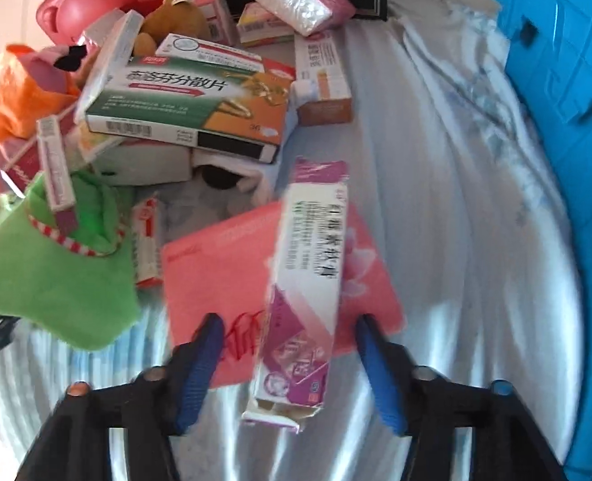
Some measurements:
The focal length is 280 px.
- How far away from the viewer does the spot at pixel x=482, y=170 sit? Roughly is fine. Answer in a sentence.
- Looking through the camera, the spot at pixel x=482, y=170 is about 22 centimetres away.
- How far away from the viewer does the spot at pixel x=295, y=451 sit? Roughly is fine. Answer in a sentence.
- Looking through the camera, the spot at pixel x=295, y=451 is about 17 centimetres away.
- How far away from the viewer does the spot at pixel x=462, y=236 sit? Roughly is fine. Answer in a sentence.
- Looking through the camera, the spot at pixel x=462, y=236 is about 20 centimetres away.
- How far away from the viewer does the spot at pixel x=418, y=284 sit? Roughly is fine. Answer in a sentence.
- Looking through the camera, the spot at pixel x=418, y=284 is about 20 centimetres away.
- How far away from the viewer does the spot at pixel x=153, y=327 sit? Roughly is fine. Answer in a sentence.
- Looking through the camera, the spot at pixel x=153, y=327 is about 22 centimetres away.
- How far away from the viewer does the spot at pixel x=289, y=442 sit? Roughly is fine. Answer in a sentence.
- Looking through the camera, the spot at pixel x=289, y=442 is about 17 centimetres away.
